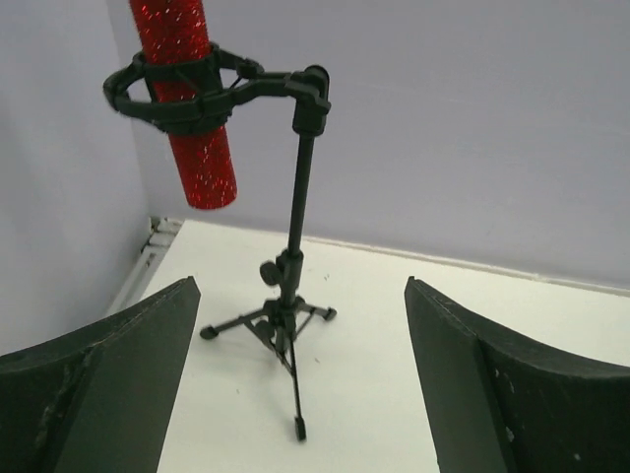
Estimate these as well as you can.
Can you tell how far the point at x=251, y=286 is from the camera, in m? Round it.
0.51
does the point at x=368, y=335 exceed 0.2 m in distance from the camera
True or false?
True
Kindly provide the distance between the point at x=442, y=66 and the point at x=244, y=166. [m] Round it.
0.28
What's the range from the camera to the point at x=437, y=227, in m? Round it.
0.58
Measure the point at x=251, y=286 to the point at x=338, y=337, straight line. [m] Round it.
0.13
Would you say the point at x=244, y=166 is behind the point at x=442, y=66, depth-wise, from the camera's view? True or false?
True
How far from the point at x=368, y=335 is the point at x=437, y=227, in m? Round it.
0.20
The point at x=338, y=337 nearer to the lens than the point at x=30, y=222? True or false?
False
